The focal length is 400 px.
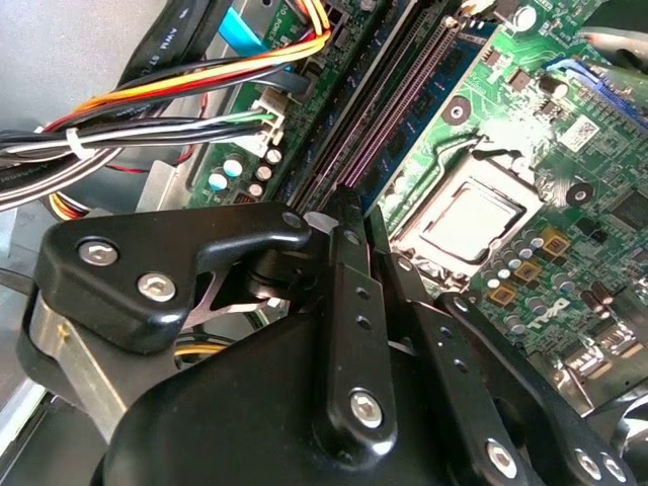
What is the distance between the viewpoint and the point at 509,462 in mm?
67

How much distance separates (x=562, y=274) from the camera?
0.208m

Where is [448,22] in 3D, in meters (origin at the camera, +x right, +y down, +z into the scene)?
(0.043, -0.075, 0.138)

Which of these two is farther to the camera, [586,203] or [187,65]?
[586,203]

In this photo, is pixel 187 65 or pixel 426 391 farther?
pixel 187 65

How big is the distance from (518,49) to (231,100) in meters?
0.113

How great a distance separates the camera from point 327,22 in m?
0.123

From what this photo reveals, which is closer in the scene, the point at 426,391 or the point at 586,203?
the point at 426,391

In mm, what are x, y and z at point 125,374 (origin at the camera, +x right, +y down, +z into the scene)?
(-34, 23, 68)

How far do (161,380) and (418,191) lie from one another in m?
0.142

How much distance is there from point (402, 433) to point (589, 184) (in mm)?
163

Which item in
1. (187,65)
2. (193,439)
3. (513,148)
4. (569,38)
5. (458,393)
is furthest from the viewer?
(513,148)

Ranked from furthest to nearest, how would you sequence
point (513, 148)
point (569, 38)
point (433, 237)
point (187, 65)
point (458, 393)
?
1. point (433, 237)
2. point (513, 148)
3. point (569, 38)
4. point (187, 65)
5. point (458, 393)

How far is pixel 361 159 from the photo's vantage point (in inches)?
6.58

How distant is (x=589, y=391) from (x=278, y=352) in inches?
9.52

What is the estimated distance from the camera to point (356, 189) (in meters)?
0.169

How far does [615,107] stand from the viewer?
0.161m

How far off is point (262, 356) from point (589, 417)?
0.639ft

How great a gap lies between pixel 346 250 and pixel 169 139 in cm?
6.3

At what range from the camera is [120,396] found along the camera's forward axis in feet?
0.212

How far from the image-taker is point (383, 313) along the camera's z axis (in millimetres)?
94

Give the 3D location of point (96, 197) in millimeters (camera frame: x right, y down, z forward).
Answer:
(-114, -21, 200)

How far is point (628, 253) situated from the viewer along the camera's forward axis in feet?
0.663
